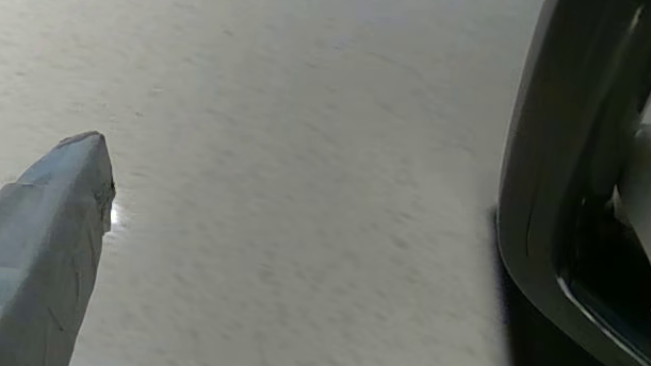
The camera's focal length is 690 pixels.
- Please tell me whether pixel [427, 148] or pixel [459, 285] is farther from the camera.
- Between pixel [427, 148] and pixel [459, 285], the greater distance from the camera belongs to pixel [427, 148].
- When you look at this photo, can you tell me which of the two, pixel [141, 188] or pixel [200, 361], is positioned farther away from the camera that took it?
- Measured from the camera, the farther of pixel [141, 188] and pixel [200, 361] is pixel [141, 188].
- Say how far pixel [315, 180] is from pixel [141, 188]. Round it.
- Measured in 3D, the distance from pixel [315, 180] to pixel [141, 188] is 0.08 m.
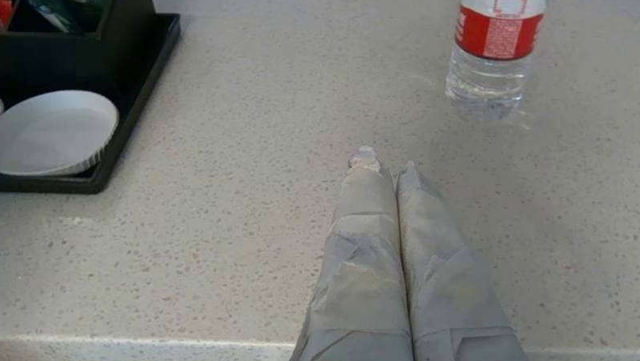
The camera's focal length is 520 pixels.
- Please tell me whether pixel [56, 29] or pixel [591, 276] is farther from the camera.
- Between pixel [56, 29] and pixel [591, 276], the greater distance from the camera belongs to pixel [56, 29].
- When you look at this photo, can you tell me which of the two, pixel [120, 7] or pixel [252, 10], is positioned farther away from the camera that took it?
- Measured from the camera, the farther of pixel [120, 7] and pixel [252, 10] is pixel [252, 10].
- Say how far pixel [120, 7] is from pixel [56, 29]. Round it.
- Measured in 3D, the distance from pixel [120, 7] to pixel [56, 29] is 0.07 m.
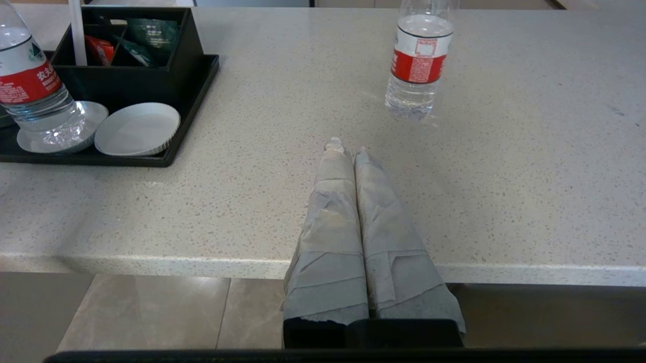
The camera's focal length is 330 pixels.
- Please tell me whether pixel [146, 331] or pixel [364, 89] is farther from the camera.
- Between pixel [146, 331] and pixel [364, 89], the greater distance from the camera belongs to pixel [146, 331].
- When you look at this photo, can you tell me which of the two, pixel [80, 303] or pixel [118, 174], is positioned farther away from the camera that took it?
- Measured from the camera, the farther of pixel [80, 303] and pixel [118, 174] is pixel [80, 303].
- Say how far pixel [15, 317] is from pixel [364, 89]. Round it.
- Measured in 3D, the distance from pixel [15, 317] to pixel [364, 89] is 1.27 m.
